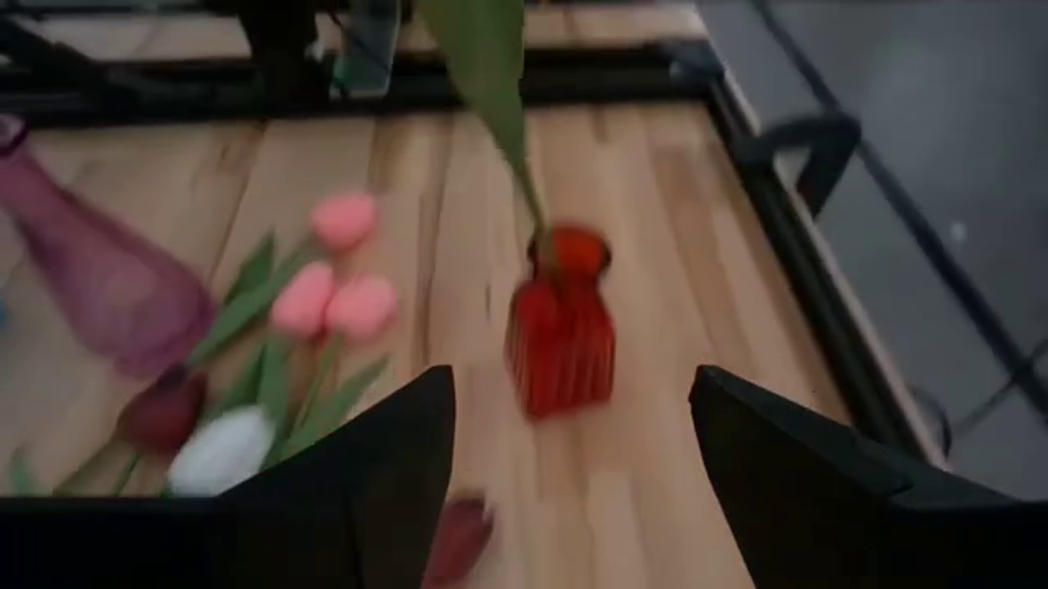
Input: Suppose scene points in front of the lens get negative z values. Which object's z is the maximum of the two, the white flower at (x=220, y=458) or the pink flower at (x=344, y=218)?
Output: the white flower
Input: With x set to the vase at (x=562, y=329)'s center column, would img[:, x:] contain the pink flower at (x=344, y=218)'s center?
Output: no
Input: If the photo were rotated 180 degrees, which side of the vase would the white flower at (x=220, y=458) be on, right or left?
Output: right
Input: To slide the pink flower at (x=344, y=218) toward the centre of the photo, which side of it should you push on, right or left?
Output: left
